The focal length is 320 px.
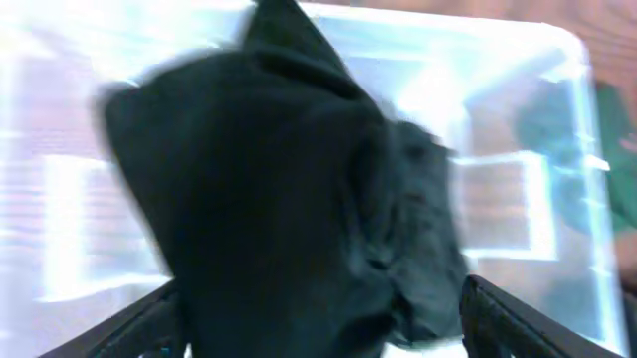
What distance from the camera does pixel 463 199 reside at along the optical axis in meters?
0.359

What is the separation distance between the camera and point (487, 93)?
0.324 metres

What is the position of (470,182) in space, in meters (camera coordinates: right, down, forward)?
(0.166, 0.003, 0.358)

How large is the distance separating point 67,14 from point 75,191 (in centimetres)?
16.9

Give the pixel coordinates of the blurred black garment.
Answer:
[289, 199]

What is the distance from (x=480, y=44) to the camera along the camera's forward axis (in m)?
0.262

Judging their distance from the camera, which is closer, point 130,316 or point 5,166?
point 130,316

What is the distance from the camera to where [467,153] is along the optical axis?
356 mm

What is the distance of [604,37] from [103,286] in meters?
0.665

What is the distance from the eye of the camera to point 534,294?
13.06 inches

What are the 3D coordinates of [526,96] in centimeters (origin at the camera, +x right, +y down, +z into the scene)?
(18.4, -7.4, 28.8)

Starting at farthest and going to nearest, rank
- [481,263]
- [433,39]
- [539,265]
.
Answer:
[481,263], [539,265], [433,39]

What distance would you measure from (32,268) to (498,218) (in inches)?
18.16

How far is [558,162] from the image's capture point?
27.2 centimetres

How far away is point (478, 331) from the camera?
0.284 ft

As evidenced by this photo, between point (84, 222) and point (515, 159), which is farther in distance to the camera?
point (515, 159)

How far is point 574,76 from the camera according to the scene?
25.0cm

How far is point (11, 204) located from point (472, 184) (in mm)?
445
